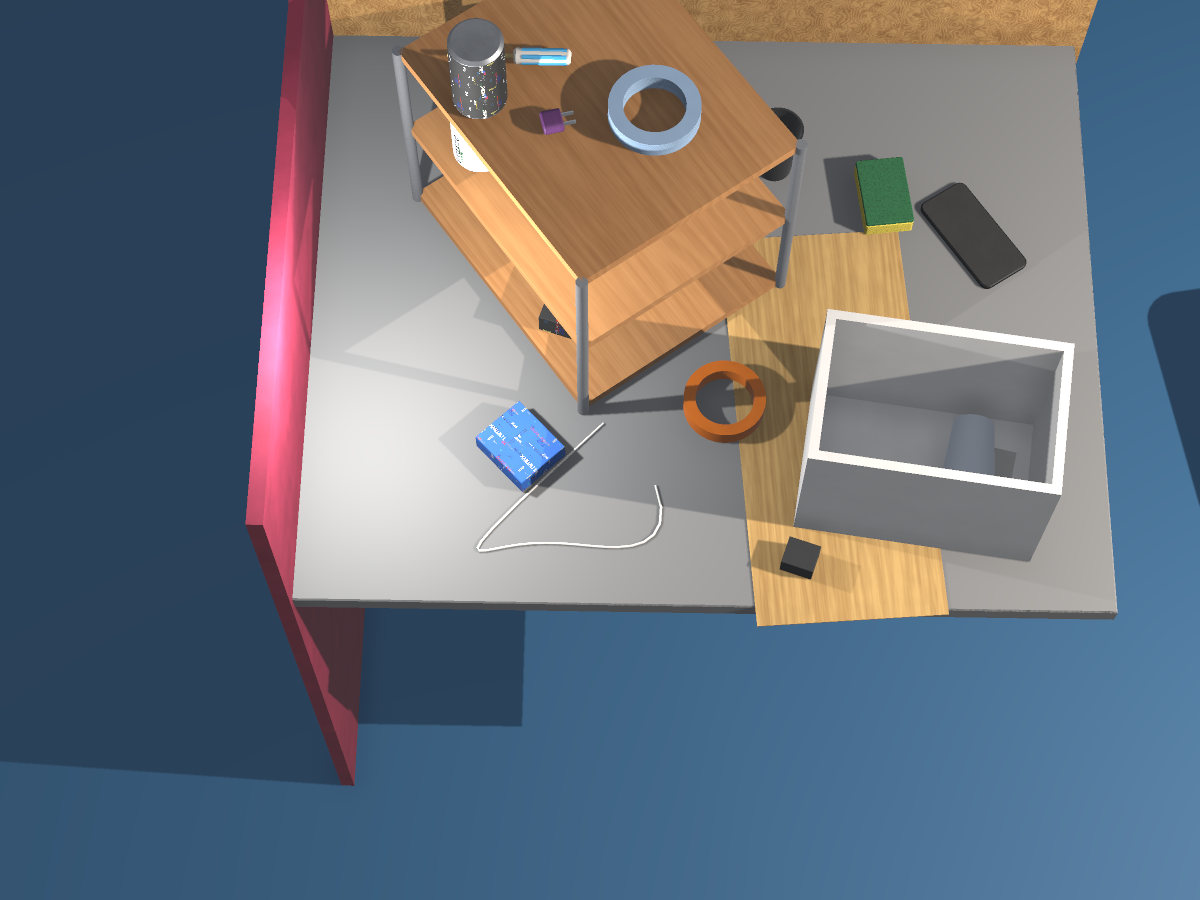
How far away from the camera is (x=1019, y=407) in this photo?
2.993 metres

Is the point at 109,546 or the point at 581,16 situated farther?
the point at 109,546

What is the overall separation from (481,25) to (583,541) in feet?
2.195

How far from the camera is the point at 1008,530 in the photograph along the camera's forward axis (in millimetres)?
2880

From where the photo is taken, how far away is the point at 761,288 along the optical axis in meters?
3.099

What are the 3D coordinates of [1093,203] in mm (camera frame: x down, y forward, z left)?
(-432, 4118, -864)

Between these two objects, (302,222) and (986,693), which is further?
(986,693)

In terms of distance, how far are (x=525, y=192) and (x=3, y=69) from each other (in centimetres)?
180.1

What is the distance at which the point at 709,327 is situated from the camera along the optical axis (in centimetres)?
308.7

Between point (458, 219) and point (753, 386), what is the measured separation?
0.461m

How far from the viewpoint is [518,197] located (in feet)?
9.062

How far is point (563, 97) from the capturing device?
2817mm

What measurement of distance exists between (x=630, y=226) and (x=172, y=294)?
4.950ft

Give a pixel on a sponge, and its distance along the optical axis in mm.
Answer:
(883, 195), 3137 mm

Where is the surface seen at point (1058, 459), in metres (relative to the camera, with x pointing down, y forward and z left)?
(0.011, 2.777, -0.542)

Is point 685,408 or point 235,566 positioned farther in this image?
point 235,566

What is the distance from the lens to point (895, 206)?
10.270ft

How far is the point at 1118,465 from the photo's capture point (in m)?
3.918
